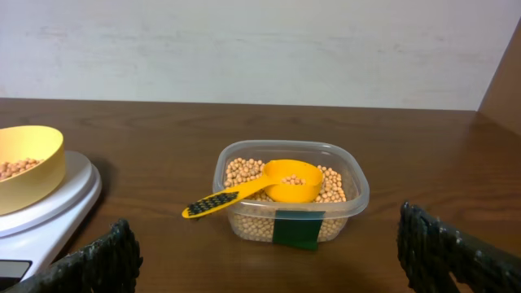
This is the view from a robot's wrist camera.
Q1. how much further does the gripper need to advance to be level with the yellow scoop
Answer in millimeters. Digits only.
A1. 148

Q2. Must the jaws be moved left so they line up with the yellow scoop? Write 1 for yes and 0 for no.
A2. 0

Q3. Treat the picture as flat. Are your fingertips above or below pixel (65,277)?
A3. above

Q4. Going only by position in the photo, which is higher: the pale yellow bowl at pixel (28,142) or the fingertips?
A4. the pale yellow bowl at pixel (28,142)

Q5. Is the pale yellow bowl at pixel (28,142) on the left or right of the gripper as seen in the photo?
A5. left

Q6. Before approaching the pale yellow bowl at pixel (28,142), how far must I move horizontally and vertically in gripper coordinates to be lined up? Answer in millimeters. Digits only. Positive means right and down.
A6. -283, 58

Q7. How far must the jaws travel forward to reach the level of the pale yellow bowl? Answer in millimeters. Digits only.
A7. 218

